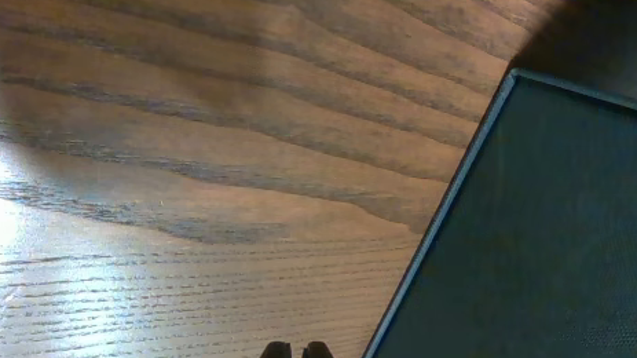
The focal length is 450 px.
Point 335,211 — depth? 153 millimetres
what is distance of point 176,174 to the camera 119 millimetres
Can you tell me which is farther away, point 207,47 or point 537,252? point 537,252
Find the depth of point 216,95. 115 millimetres
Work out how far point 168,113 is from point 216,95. 13 millimetres
